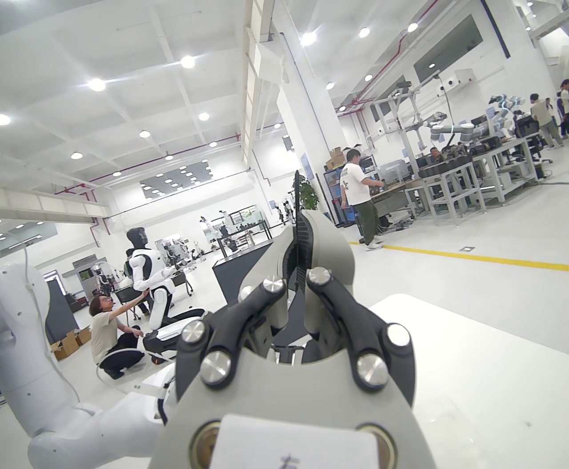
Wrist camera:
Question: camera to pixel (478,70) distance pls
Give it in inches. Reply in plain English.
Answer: Pixel (478,70) is at a depth of 169.0 in.

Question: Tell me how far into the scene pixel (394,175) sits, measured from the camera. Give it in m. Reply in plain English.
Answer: Measured from the camera, pixel (394,175) is 4.268 m away.

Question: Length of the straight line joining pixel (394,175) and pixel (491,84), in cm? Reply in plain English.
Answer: Pixel (394,175) and pixel (491,84) sit about 283.4 cm from each other.

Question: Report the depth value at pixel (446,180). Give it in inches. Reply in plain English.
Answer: From the viewpoint of this photo, pixel (446,180) is 123.6 in away.

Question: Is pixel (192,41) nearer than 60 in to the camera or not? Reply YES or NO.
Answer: NO

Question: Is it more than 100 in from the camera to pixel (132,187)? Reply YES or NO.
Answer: YES

